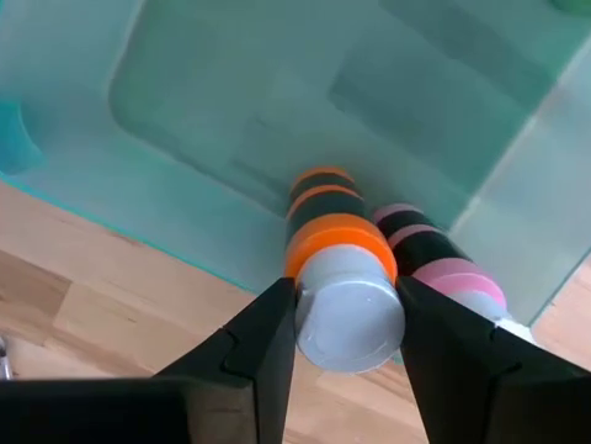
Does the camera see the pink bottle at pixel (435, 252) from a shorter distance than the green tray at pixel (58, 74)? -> yep
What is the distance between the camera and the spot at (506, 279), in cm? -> About 20.4cm from the camera.
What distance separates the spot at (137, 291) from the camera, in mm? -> 200mm, roughly.
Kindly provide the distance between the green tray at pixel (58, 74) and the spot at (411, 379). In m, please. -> Close to 0.174m.
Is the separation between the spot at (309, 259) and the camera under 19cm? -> yep
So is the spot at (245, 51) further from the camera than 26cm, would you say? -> nope
